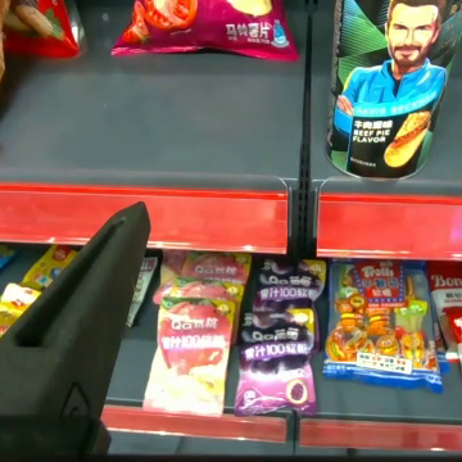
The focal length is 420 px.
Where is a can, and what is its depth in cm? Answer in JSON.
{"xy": [398, 36], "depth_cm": 19.1}
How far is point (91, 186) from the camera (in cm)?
26.2
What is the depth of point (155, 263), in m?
0.72
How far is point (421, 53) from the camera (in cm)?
19.5
